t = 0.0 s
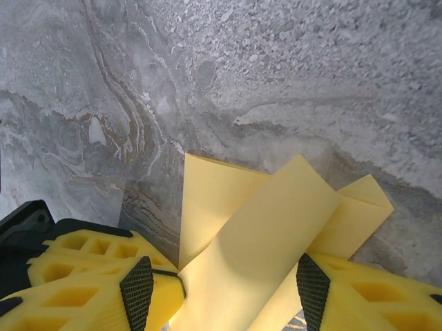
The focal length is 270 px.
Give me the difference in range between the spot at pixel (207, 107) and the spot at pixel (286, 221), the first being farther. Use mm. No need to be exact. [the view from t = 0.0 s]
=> 32 millimeters
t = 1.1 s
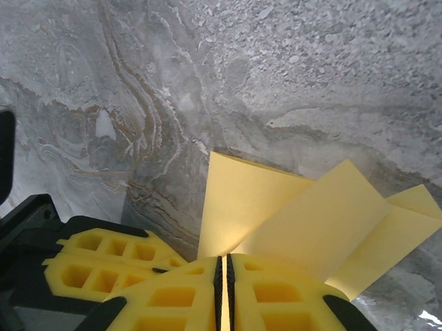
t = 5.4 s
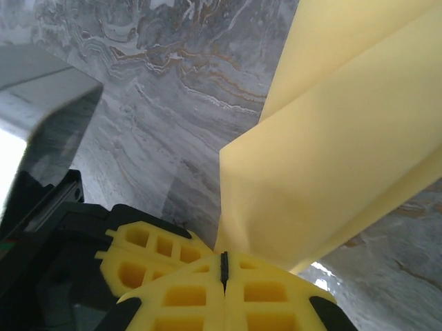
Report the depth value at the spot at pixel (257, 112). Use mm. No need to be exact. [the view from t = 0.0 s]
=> 98 millimeters
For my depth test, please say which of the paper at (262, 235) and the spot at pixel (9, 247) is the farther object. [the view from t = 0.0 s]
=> the spot at pixel (9, 247)
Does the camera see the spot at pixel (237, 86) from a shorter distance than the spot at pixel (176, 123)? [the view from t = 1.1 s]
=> yes
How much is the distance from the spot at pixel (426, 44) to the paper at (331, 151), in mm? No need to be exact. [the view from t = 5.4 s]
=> 37 millimeters
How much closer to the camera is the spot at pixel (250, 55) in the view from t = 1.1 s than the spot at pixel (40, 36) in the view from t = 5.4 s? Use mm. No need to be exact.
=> 167 millimeters
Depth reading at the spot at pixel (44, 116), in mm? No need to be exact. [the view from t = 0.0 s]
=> 222 millimeters
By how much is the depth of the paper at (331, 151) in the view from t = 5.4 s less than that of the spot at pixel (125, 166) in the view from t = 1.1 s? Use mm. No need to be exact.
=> 71 millimeters
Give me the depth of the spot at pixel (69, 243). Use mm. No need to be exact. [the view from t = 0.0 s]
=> 129 millimeters
